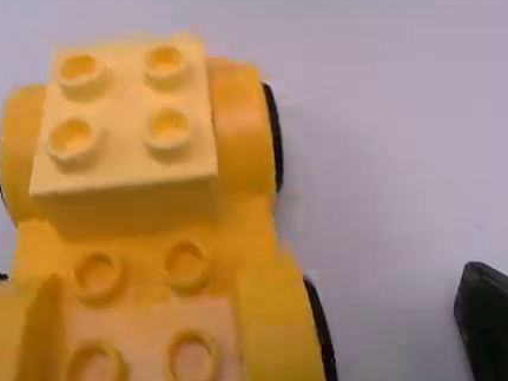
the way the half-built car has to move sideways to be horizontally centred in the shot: right.
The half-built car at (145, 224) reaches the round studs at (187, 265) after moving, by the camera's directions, 0.3 inches to the right, 0.3 inches down and 0.1 inches back.
